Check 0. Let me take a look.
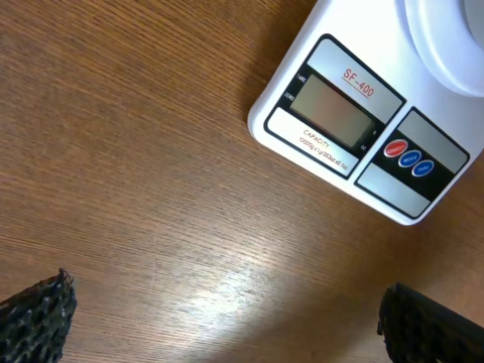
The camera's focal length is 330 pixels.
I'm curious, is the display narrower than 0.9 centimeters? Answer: nope
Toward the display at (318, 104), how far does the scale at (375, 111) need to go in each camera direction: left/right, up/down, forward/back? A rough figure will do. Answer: left: 3 centimeters, up: 0 centimeters, back: 1 centimeter
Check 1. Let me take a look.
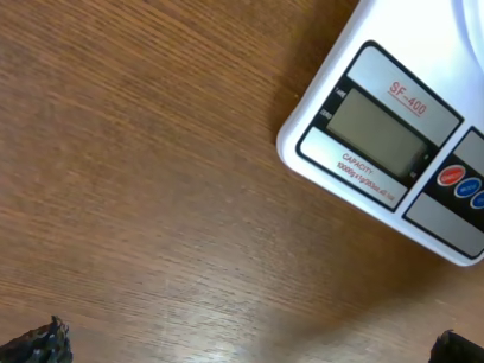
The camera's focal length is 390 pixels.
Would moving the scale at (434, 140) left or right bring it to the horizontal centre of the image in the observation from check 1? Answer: left
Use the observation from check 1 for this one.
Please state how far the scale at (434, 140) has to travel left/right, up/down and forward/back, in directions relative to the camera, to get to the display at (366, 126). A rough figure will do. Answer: left: 4 centimeters, up: 0 centimeters, back: 1 centimeter
